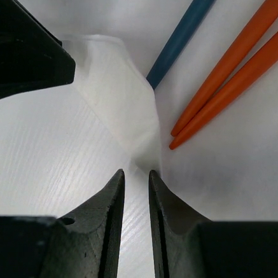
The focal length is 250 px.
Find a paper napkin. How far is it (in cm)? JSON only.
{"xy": [121, 94], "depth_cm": 14.4}
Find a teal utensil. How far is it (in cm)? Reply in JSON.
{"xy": [181, 37], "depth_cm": 11.7}
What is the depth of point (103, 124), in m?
0.156
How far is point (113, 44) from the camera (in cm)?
13.7
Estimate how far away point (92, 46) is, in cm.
14.3
